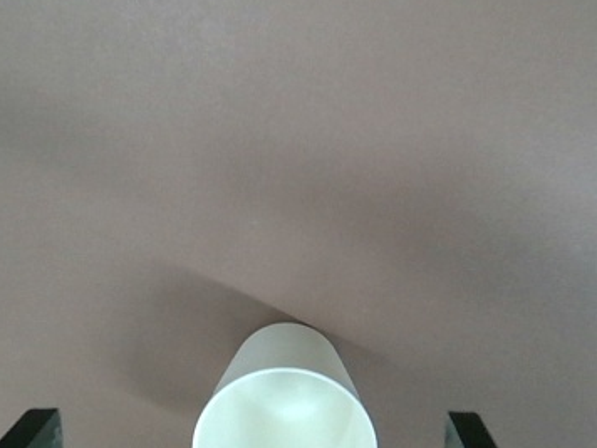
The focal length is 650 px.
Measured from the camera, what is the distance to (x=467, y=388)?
0.36m

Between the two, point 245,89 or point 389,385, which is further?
point 389,385

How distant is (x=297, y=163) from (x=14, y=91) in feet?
0.48

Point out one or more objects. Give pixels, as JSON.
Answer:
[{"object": "standing cup", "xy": [285, 438]}]

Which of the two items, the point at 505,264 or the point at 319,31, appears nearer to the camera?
the point at 319,31

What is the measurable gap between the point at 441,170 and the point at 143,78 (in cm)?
15.7

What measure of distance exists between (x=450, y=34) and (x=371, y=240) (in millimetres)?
111

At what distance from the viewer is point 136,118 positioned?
32.4 centimetres

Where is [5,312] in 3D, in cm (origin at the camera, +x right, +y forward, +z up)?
(-15.5, 34.4, -4.7)

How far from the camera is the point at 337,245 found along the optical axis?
0.34 meters

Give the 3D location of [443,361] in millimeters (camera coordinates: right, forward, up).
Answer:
(78, 353, -74)

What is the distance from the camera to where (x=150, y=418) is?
35.8cm

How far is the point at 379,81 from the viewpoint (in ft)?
1.05

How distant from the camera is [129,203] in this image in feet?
1.09

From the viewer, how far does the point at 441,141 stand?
328mm

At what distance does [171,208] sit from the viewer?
0.33 m

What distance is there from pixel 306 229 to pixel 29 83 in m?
0.16
